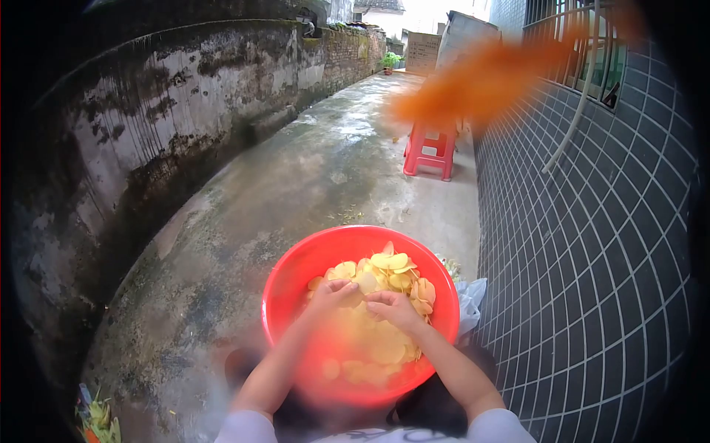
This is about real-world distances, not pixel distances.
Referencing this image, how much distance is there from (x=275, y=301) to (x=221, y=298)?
0.60 metres

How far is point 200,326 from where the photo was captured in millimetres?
800

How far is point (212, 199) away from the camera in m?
1.46

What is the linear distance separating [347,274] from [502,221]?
2.638 ft

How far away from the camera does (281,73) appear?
2082 mm

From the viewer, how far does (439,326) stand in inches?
22.15

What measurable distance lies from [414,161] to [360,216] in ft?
2.19

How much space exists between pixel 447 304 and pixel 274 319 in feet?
1.54

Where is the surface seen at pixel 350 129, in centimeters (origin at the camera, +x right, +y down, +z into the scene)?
(-7.9, -108.2, 240.7)

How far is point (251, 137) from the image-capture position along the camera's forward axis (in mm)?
1931

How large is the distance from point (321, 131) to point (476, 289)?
2177mm

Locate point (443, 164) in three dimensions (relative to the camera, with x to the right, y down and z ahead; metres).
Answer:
(0.679, -0.486, 1.656)

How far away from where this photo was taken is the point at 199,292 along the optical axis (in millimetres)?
933

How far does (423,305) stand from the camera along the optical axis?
0.62 meters

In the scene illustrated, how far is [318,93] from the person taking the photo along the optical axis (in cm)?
306.6

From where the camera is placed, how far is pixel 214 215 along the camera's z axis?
134.7 cm

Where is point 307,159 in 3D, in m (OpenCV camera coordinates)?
(-0.426, -0.573, 1.866)

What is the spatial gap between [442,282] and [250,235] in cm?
108.5
